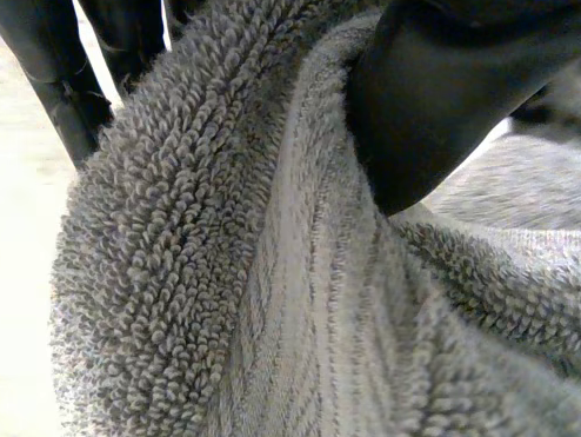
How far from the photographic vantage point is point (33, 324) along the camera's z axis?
0.50 m

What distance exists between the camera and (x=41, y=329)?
0.50 metres

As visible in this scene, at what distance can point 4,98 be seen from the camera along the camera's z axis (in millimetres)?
498

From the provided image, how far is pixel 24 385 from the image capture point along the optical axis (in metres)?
0.49

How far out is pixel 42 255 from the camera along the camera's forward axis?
1.666ft

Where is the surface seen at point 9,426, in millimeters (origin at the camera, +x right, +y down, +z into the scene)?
(-304, 226, 475)

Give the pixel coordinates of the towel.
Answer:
(274,329)

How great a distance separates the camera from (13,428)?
47.7cm

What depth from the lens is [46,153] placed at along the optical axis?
1.701 feet

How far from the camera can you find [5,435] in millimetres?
473
